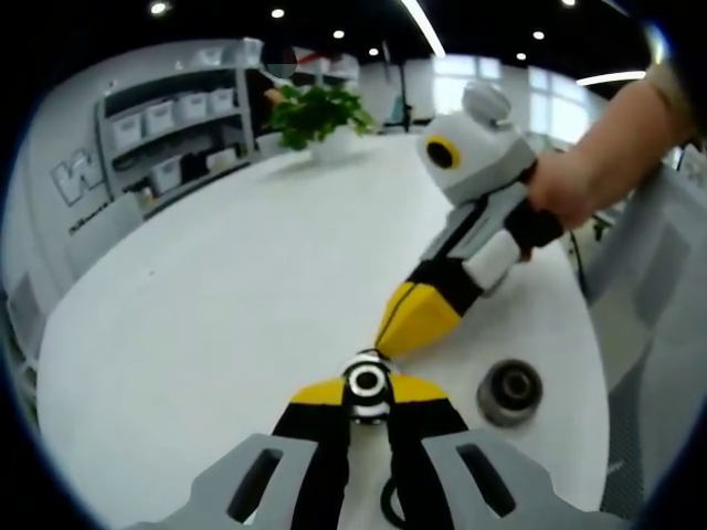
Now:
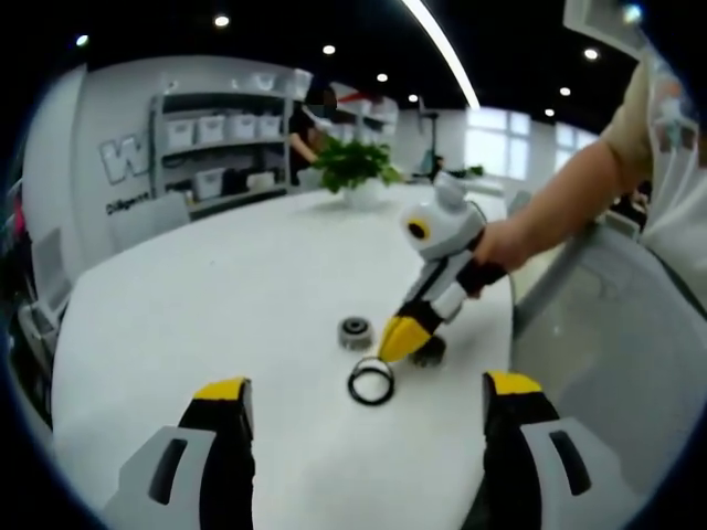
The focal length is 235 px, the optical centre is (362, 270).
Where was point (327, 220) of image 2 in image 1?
[294, 182]
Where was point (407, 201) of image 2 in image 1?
[385, 149]
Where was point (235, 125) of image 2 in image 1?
[185, 106]
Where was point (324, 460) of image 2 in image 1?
out of view
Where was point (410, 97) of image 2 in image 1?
[371, 51]
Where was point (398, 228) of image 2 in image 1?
[386, 178]
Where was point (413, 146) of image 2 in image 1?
[381, 96]
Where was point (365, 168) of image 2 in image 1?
[332, 114]
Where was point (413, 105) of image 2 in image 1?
[375, 58]
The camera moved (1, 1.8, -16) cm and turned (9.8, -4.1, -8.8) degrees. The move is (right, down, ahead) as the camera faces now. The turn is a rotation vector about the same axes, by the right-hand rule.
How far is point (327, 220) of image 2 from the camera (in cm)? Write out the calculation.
Same point in image 1: (294, 182)
Lens distortion: too large to triangulate
Depth by eye ≈ 76.9 cm
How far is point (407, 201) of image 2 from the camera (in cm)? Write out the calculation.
Same point in image 1: (385, 149)
Lens distortion: too large to triangulate
Depth by eye ≈ 111.1 cm
